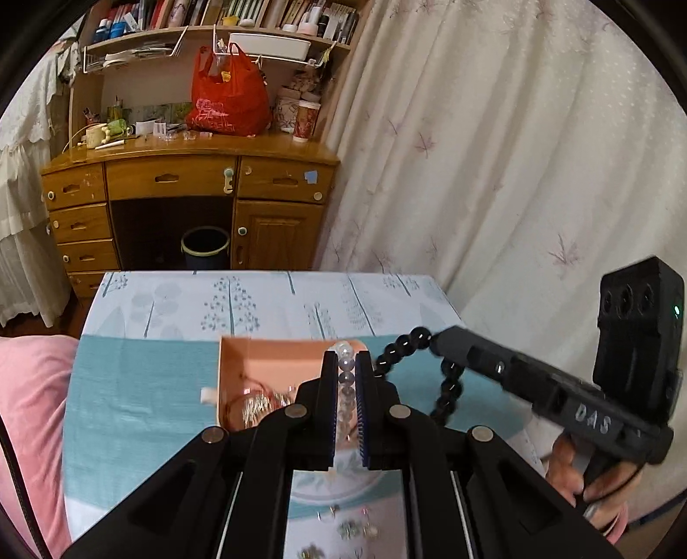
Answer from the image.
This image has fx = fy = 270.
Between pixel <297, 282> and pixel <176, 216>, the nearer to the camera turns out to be pixel <297, 282>.
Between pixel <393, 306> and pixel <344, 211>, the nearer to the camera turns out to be pixel <393, 306>.
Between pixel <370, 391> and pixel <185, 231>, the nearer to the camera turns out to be pixel <370, 391>.
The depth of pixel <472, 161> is 47.2 centimetres.
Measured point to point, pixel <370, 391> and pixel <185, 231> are 138.3 centimetres apart.
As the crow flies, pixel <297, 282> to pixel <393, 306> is 17.2 centimetres.
